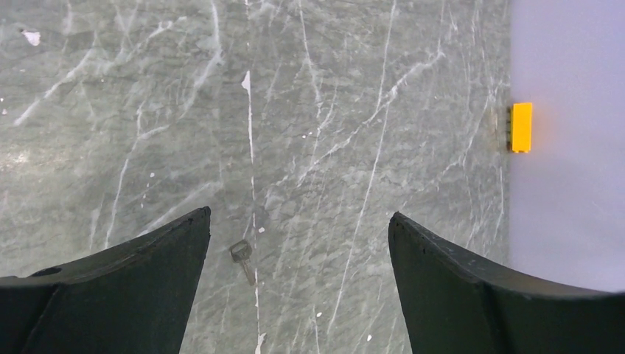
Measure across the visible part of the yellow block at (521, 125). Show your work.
True size ≈ 10.1 cm
Edge pixels: (521, 102), (521, 152)
Apparent size = 152 - 102 = 50 px
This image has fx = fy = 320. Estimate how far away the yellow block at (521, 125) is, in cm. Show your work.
Depth = focal length * true size / apparent size = 320 * 10.1 / 50 = 64.6 cm
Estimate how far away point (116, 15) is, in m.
0.275
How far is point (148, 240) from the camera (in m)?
0.102
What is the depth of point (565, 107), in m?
0.633
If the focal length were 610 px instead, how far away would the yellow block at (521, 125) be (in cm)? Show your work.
Depth = focal length * true size / apparent size = 610 * 10.1 / 50 = 123.2 cm
